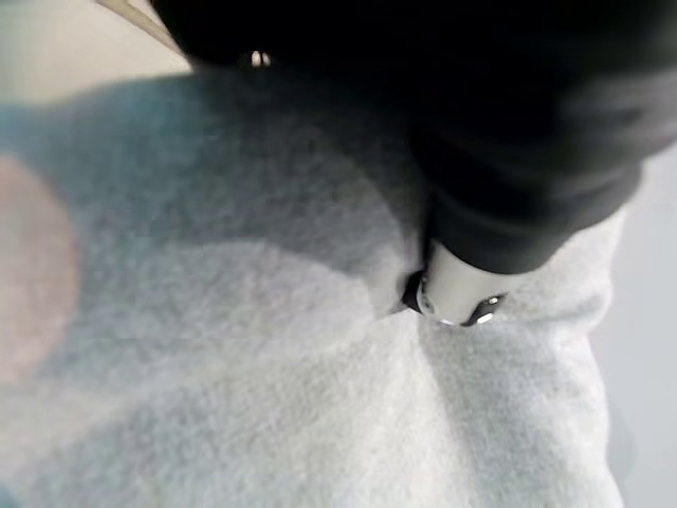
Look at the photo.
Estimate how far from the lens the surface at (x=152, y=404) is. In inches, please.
Somewhere near 3.0 in.
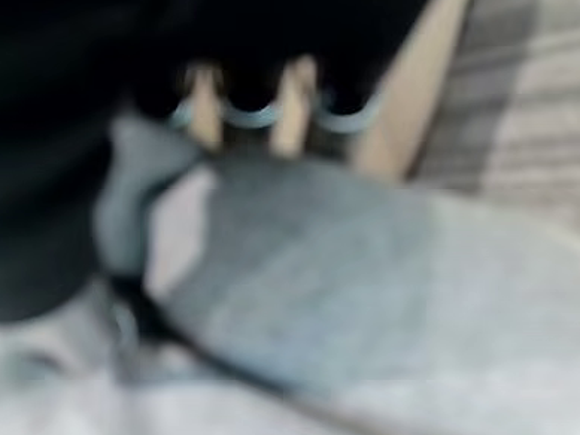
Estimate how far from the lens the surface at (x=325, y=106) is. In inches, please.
Somewhere near 4.6 in.
